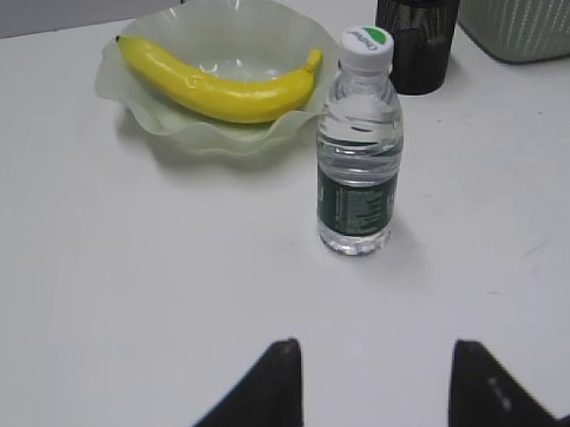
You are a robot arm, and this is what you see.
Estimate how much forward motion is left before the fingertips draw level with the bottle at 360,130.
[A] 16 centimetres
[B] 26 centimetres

B

